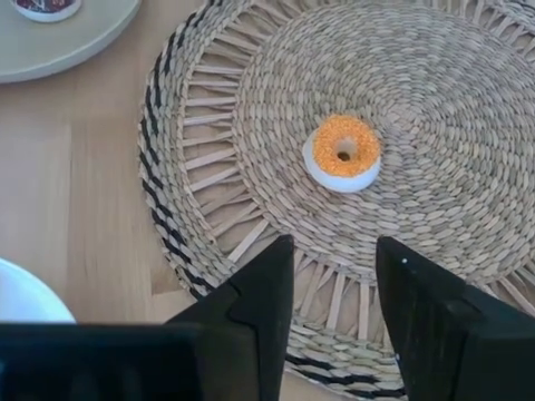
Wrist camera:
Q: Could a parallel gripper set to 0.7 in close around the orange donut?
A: No.
